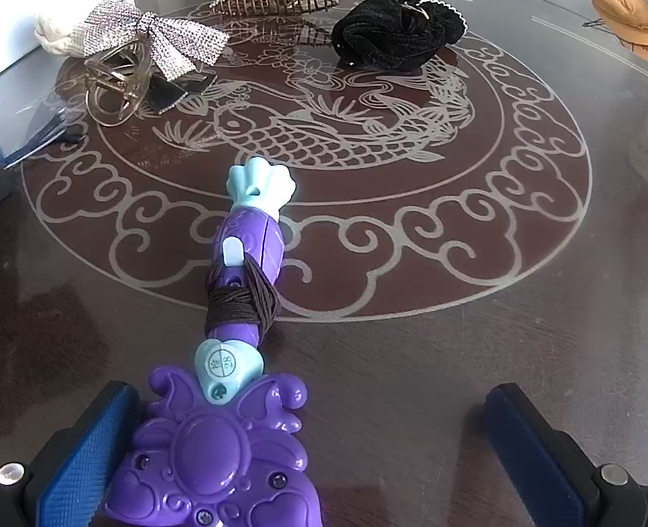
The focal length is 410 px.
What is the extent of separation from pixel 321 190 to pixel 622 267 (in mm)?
141

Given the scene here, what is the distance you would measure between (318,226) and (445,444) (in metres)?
0.09

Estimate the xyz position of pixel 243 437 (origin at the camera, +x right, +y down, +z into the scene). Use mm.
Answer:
(-19, 41, 88)

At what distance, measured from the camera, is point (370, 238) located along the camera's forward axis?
0.497 feet

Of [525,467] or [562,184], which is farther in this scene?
[562,184]

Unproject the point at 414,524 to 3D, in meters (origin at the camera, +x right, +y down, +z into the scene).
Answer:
(0.025, 0.072, 0.093)

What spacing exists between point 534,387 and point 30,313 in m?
0.18

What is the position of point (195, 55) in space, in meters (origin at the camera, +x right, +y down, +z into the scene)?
(-0.066, -0.109, 0.186)

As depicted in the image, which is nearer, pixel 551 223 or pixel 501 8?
pixel 551 223

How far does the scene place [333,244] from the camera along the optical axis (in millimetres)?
150

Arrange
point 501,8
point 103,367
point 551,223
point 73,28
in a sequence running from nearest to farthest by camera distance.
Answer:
point 103,367 < point 551,223 < point 73,28 < point 501,8

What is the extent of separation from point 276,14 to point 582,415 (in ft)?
1.12

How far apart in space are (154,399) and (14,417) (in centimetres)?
5.7

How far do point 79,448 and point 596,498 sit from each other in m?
0.11

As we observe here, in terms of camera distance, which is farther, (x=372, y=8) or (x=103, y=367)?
(x=372, y=8)

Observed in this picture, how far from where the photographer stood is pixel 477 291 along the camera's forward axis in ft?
0.46

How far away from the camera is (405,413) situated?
0.11 metres

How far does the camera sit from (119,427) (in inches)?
3.52

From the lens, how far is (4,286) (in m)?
0.13

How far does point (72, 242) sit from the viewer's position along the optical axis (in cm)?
14.7

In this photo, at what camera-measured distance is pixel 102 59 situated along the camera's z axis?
0.17 m

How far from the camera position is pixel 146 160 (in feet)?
0.58

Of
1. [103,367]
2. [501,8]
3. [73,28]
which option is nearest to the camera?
[103,367]
